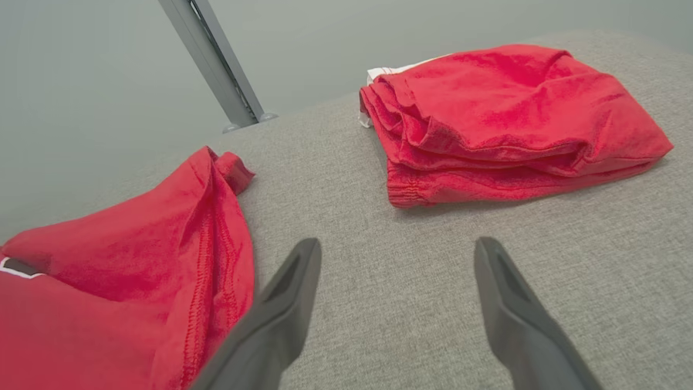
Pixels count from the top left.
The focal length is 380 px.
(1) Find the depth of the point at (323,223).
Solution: It's about 9.4 in away.
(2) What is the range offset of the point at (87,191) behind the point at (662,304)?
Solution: 10.5 in.
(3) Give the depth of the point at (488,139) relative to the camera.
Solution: Approximately 7.5 in.
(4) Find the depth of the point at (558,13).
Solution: Estimated at 25.9 in.
